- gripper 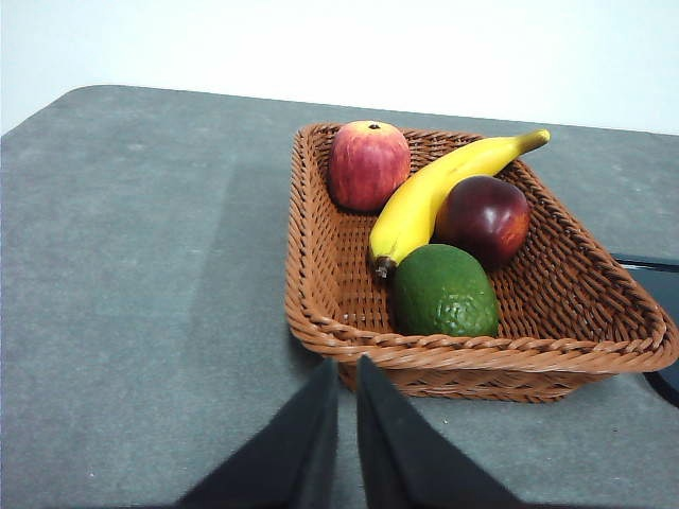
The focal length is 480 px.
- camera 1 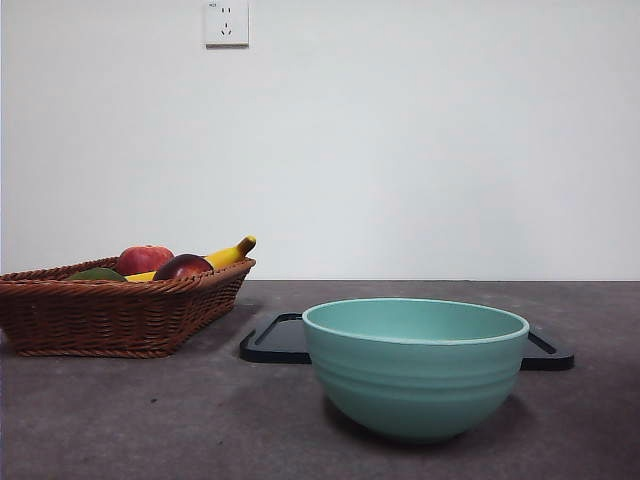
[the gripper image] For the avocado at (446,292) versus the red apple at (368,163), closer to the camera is the avocado.
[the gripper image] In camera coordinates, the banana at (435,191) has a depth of 37.1 centimetres.
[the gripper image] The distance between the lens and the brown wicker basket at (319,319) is 21.6 centimetres.
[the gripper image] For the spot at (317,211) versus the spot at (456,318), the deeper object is the spot at (317,211).
